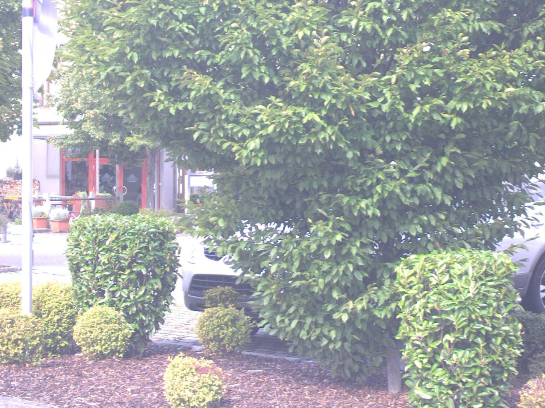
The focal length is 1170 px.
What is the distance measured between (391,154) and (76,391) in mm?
3098

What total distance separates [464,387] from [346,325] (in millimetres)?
821

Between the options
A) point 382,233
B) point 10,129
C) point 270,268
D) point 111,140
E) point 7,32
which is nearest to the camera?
point 382,233

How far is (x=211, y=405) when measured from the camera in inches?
275

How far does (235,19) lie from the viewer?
6.07 meters

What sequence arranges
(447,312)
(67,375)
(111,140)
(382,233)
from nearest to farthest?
1. (447,312)
2. (382,233)
3. (67,375)
4. (111,140)

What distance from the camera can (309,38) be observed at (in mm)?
5942

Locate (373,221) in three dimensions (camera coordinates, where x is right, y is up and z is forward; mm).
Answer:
(555, -98, 6400)

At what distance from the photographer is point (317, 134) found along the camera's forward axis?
6.12 m

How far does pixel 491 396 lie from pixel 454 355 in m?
0.29

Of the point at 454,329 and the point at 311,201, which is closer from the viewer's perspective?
the point at 454,329

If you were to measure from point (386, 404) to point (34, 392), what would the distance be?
8.69ft

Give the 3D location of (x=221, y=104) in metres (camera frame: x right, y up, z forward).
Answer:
(-0.27, 0.53, 6.26)

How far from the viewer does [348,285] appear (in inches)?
259

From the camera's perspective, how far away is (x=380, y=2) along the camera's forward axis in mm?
6058

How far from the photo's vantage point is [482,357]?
609cm

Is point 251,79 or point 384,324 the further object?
point 384,324

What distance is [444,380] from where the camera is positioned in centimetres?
617

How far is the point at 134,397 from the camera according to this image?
787 cm

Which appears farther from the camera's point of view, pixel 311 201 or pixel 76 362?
pixel 76 362

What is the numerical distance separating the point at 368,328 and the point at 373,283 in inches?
11.3

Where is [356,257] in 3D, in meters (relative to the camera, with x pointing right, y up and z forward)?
(0.47, -0.30, 6.54)

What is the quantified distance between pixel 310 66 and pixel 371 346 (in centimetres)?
178
